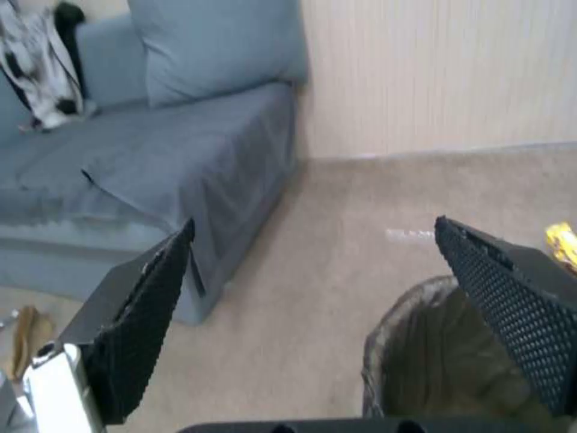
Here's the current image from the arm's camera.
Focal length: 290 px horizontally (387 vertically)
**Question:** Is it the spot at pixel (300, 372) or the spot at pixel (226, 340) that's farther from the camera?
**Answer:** the spot at pixel (226, 340)

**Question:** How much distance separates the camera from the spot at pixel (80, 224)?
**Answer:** 63.3cm

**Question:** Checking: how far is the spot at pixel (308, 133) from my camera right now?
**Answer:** 128.1cm

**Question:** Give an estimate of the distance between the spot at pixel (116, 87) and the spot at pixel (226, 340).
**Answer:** 112.0cm

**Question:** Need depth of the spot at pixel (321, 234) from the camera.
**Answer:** 90.7cm

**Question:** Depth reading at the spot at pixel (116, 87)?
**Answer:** 131.8cm

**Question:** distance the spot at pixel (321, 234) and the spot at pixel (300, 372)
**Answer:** 39.1cm

